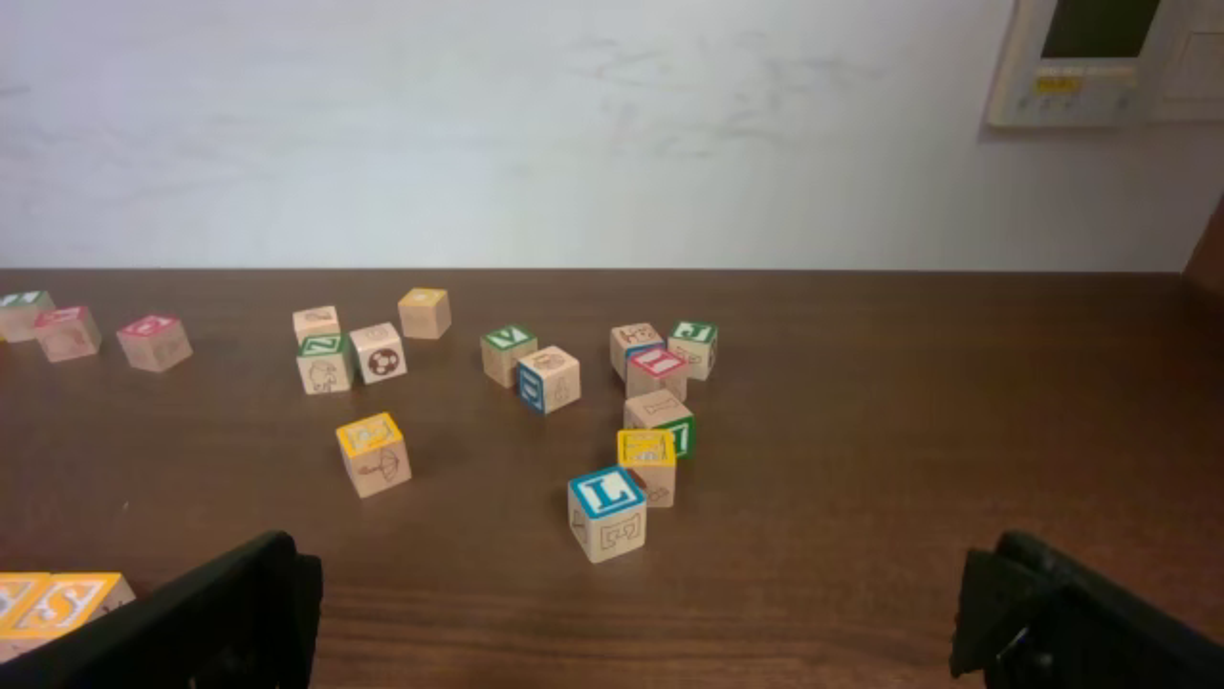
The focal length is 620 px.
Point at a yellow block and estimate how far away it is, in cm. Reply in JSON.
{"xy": [368, 433], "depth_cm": 34.7}
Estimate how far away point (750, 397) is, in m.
0.424
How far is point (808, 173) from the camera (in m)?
0.575
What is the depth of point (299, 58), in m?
0.532
